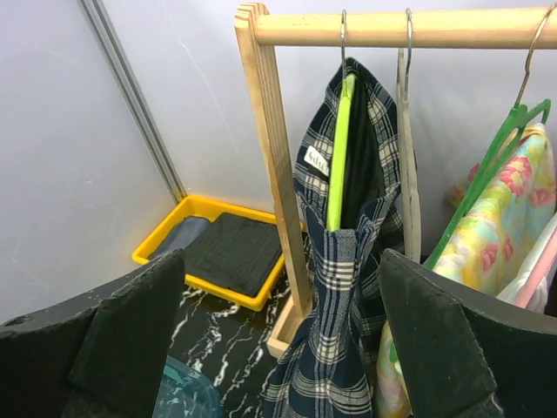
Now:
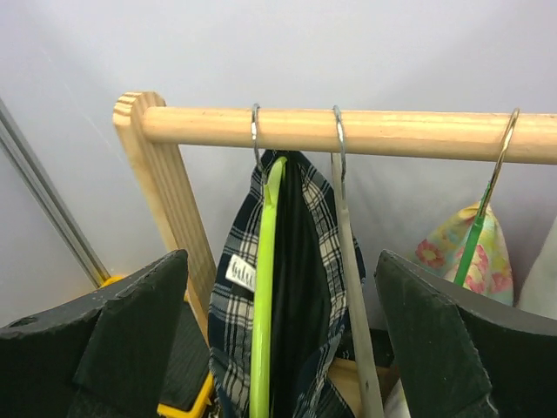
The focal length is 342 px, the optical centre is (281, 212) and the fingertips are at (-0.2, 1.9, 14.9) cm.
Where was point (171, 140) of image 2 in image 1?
[275, 42]
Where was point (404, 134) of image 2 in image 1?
[460, 26]
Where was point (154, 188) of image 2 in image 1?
[257, 83]
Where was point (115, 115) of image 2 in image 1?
[236, 20]
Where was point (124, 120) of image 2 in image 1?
[243, 24]
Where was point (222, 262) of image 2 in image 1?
[300, 152]
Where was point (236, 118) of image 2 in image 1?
[329, 21]
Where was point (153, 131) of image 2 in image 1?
[262, 34]
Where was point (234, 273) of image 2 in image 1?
[310, 159]
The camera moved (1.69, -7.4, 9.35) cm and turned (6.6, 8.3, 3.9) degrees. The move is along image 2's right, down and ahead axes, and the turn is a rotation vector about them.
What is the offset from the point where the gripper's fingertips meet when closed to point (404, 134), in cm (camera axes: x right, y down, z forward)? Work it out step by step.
Match in image 1: (460, 26)
Lens distortion: small
With the camera's turn undone = (460, 26) rotated by (-6.6, -8.3, -3.9) degrees = (383, 74)
Disparity in y = 74 - 134 = -60 px
Pixels from centre = 74 - 212 = -138 px
Depth = (focal length × move down - pixels from centre × move ahead) / disparity = (342 × (-7.4) - (-138) × 9.35) / (-60) = (-2530.8 - (-1290.3)) / (-60) = -1240.5 / (-60) = 20.7 cm
Right of the camera = (x - centre x) × depth / focal length = (404 - 281) × 20.7 / 342 = 7.4 cm
Down from the camera = (y - centre y) × depth / focal length = (134 - 212) × 20.7 / 342 = -4.7 cm
Offset = (right, down, depth) - fingertips = (7.4, -4.7, 20.7) - (-0.2, 1.9, 14.9) = (7.6, -6.6, 5.8) cm
Is that point where the fingertips would close? no
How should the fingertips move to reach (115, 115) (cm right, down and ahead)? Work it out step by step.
Match in image 1: (236, 20)
Lens distortion: small
With the camera's turn undone = (236, 20) rotated by (-6.6, -8.3, -3.9) degrees = (177, 69)
Disparity in x = 177 - 115 = 62 px
Pixels from centre = 177 - 281 = -104 px
Depth = (focal length × move right - pixels from centre × move ahead) / disparity = (342 × 1.69 - (-104) × 9.35) / 62 = (577.98 - (-972.4)) / 62 = 1550.38 / 62 = 25.0 cm
Right of the camera ≈ -12.3 cm
Down from the camera ≈ -7.2 cm
Offset = (right, down, depth) - fingertips = (-12.3, -7.2, 25.0) - (-0.2, 1.9, 14.9) = (-12.1, -9.1, 10.1) cm
Is that point where the fingertips would close? no
